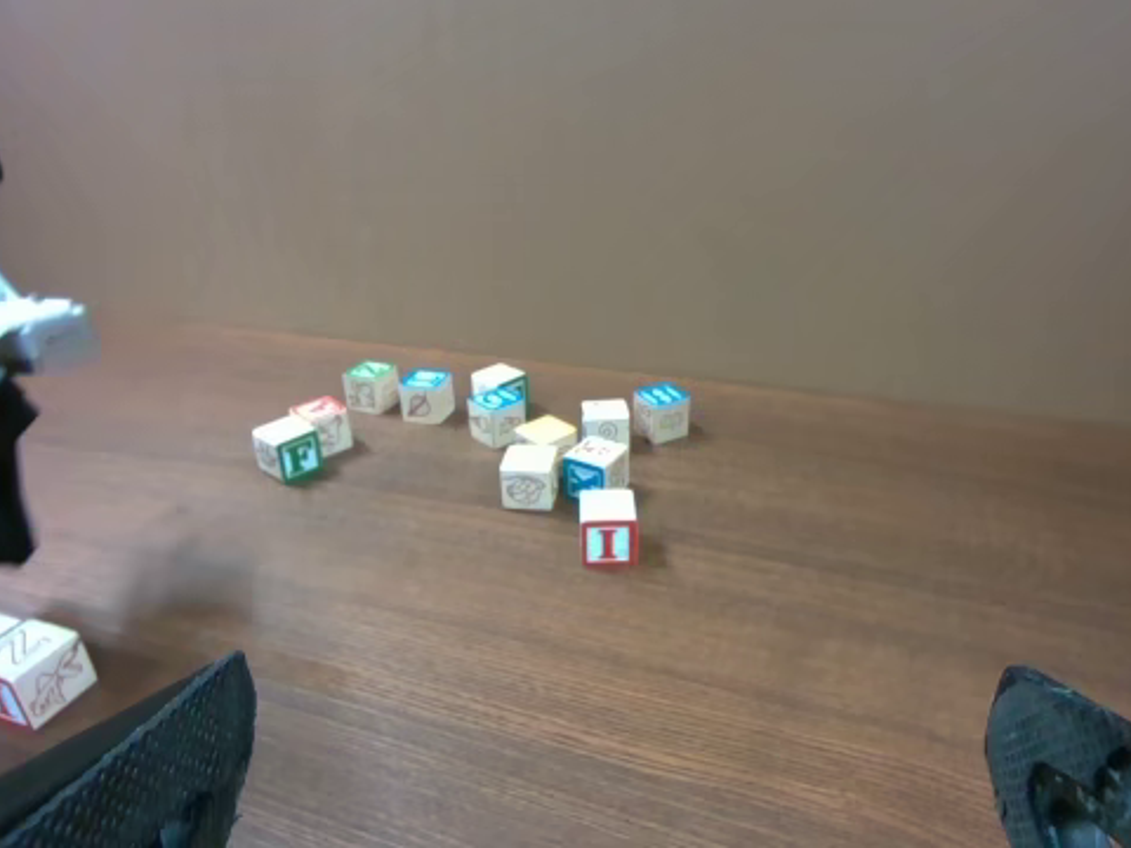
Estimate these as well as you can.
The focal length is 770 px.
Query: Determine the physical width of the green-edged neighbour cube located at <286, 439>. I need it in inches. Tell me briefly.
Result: 1.6 inches or so.
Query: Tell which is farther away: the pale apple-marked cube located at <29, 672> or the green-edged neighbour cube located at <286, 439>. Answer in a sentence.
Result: The more distant is the green-edged neighbour cube.
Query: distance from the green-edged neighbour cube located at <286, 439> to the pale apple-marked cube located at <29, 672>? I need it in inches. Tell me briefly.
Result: Roughly 8.1 inches in a straight line.
